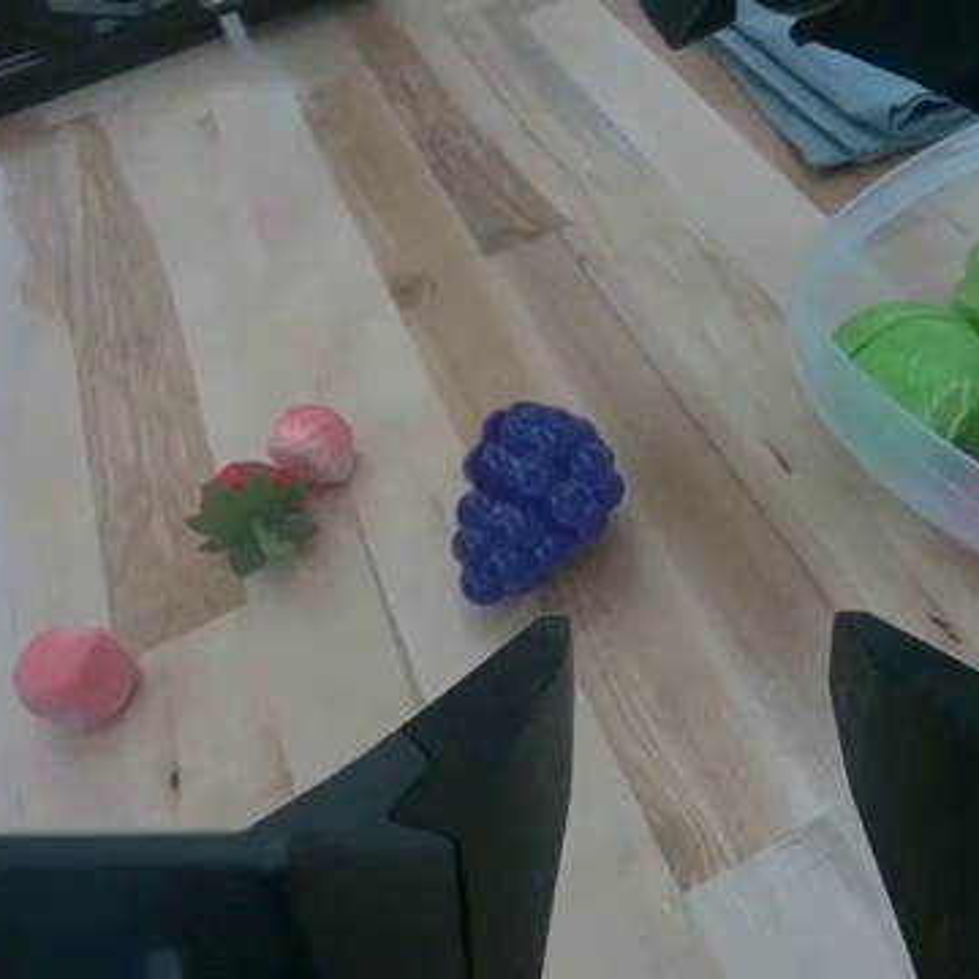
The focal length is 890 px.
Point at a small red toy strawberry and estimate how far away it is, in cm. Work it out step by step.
Location: (251, 520)
Edges: (212, 481), (295, 555)
Apparent span = √((295 - 212)² + (555 - 481)²) = 111 px
Real span ≈ 3.6 cm
Depth = focal length × real span / apparent span = 890 × 3.6 / 111 = 28.9 cm
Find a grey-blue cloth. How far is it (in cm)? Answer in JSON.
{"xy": [849, 112], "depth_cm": 38.1}
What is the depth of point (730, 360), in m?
0.329
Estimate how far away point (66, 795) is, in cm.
26.6
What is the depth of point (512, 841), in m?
0.073
